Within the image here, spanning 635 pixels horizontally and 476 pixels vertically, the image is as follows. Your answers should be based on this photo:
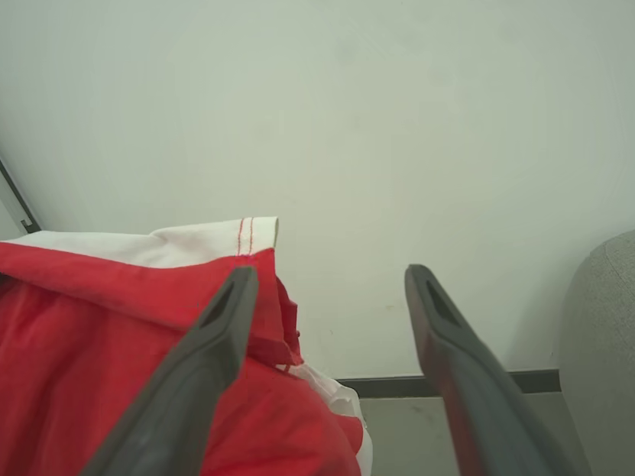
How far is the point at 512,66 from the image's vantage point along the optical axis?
42.0 cm

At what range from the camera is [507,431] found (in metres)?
0.058

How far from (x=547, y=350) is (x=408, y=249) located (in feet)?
0.924

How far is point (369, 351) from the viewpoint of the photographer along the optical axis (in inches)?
25.98

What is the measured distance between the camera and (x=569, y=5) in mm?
381

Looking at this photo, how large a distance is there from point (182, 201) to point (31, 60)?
0.997 ft

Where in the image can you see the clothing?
(48,346)

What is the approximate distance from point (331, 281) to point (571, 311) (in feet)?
1.136

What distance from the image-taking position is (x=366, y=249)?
0.575 meters

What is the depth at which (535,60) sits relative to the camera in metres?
0.411

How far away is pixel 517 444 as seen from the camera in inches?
2.21

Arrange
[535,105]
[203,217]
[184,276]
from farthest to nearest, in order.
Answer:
1. [203,217]
2. [535,105]
3. [184,276]

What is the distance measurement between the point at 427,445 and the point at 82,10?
82.4 cm

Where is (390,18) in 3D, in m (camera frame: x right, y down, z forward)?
(0.085, -0.253, 0.441)

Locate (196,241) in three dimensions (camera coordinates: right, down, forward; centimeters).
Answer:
(-6.0, 0.2, 19.2)

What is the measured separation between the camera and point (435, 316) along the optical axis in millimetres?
86

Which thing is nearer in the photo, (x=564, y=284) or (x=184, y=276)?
(x=184, y=276)
